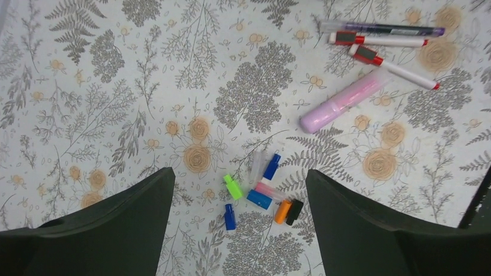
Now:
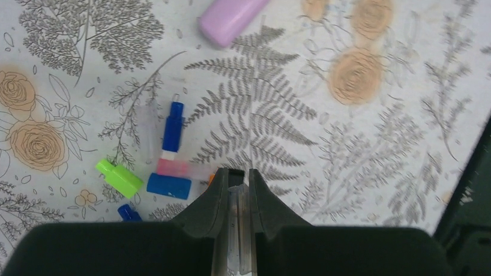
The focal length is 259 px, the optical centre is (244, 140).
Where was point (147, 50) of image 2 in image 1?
[270, 125]
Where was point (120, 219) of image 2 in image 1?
[223, 212]
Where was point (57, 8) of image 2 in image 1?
[234, 98]
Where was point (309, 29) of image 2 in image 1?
[356, 133]
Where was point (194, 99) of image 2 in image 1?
[286, 155]
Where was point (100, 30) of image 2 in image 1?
[250, 111]
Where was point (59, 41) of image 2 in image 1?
[229, 111]
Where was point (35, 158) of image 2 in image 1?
[192, 164]
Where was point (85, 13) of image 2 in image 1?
[246, 102]
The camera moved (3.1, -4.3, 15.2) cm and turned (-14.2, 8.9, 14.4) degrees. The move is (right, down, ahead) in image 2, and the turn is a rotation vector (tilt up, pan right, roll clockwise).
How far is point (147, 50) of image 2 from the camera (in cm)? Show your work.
In image 1: (270, 125)
Lens distortion: small
Without the rotation = (270, 125) rotated by (14.2, -8.9, -14.4) degrees = (217, 58)
Shift in x = 217 − 147 = 70 px
Pixels from centre = 217 − 244 = -27 px
Depth = (focal length × move right − pixels from centre × move ahead) / shift = (259 × 3.1 − (-27) × 15.2) / 70 = (802.9 − (-410.4)) / 70 = 1213.3 / 70 = 17.3 cm
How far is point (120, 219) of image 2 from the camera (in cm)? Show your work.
In image 1: (223, 212)
Lens distortion: small
Without the rotation = (223, 212) rotated by (14.2, -8.9, -14.4) degrees = (194, 155)
Shift in x = 194 − 120 = 74 px
Pixels from centre = 194 − 244 = -50 px
Depth = (focal length × move right − pixels from centre × move ahead) / shift = (259 × 3.1 − (-50) × 15.2) / 74 = (802.9 − (-760)) / 74 = 1562.9 / 74 = 21.1 cm
